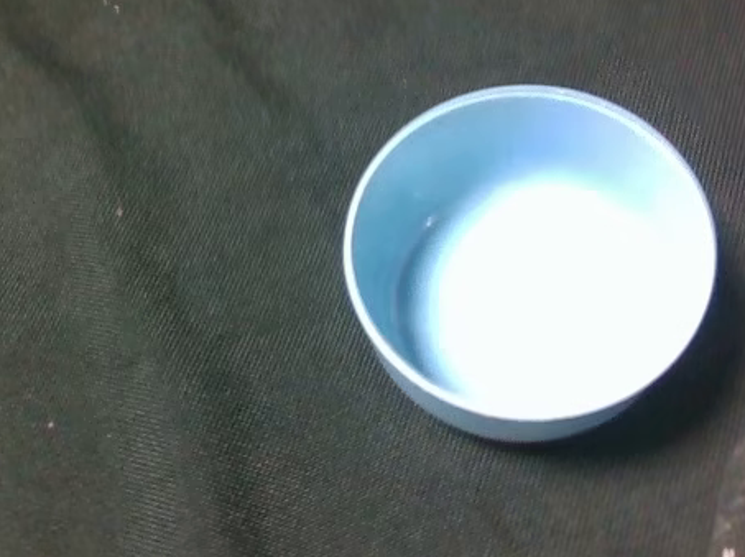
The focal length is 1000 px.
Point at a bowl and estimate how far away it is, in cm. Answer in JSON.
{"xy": [532, 262], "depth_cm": 36.7}
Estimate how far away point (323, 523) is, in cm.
34.8
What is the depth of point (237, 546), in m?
0.349
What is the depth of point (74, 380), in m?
0.384
